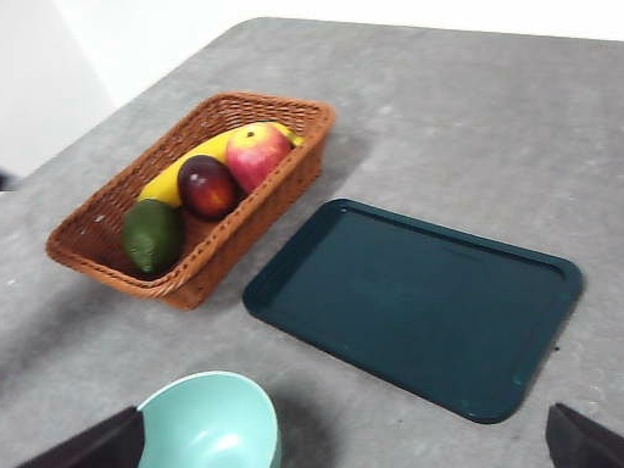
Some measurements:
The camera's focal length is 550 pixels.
[request] how far in front of the tool tip is the dark tray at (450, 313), along the approach
[cm] Digits only.
[reply] 31
[request] How far should the hand move laterally to line up with the dark tray in cm? Digits only. Count right as positive.
[reply] +9
[request] Tell me the sideways offset of the avocado relative to the end effector. [cm] Digits only. Positive means right.
[reply] -18
[request] What forward advance puts the fingertips level with the avocado in cm? Digits only.
[reply] 40
